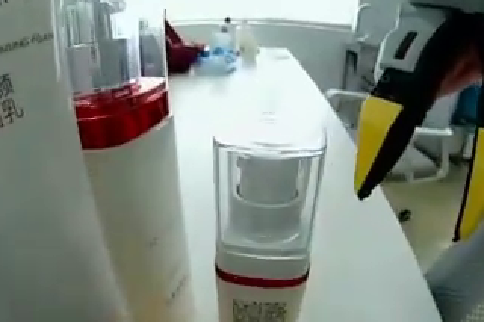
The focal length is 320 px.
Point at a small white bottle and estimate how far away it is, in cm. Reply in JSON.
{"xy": [268, 156], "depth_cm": 7.0}
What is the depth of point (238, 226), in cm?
8.4
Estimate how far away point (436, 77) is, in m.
0.14
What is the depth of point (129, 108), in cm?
8.0
